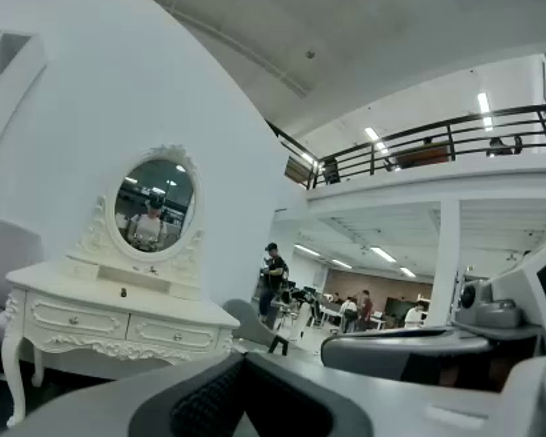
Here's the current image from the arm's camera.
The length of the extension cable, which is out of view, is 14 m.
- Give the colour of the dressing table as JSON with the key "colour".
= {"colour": "white"}
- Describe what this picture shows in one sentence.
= A wide-angle view of a bright indoor space shows an ornate white dressing table with an oval mirror on the left, people and equipment in the background, and a railed upper level above.
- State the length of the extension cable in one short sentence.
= The extension cable is 14 m long.
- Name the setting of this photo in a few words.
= A large indoor workspace
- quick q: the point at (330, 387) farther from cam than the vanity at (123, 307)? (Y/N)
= N
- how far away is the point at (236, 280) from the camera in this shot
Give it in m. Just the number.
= 1.326
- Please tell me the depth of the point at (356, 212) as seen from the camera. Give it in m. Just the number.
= 3.563
